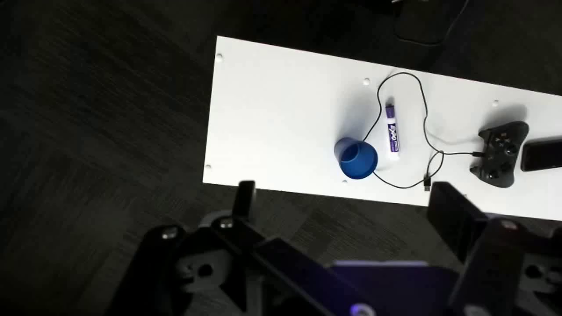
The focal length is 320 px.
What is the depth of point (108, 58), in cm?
118.9
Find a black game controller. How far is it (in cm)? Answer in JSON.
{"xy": [503, 154], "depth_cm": 69.5}
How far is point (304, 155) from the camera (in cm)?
69.4
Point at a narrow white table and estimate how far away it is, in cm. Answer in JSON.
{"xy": [272, 110], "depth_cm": 66.3}
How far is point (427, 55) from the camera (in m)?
1.29
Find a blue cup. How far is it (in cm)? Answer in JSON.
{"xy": [361, 166], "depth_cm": 63.3}
